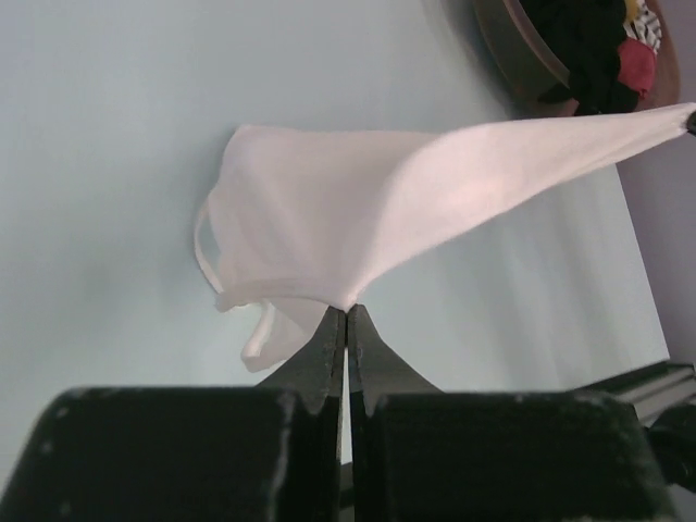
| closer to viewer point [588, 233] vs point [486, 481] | Point [486, 481] |
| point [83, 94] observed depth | 351 millimeters |
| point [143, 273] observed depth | 343 millimeters |
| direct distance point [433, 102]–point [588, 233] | 328 millimeters |
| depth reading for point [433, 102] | 553 millimeters |
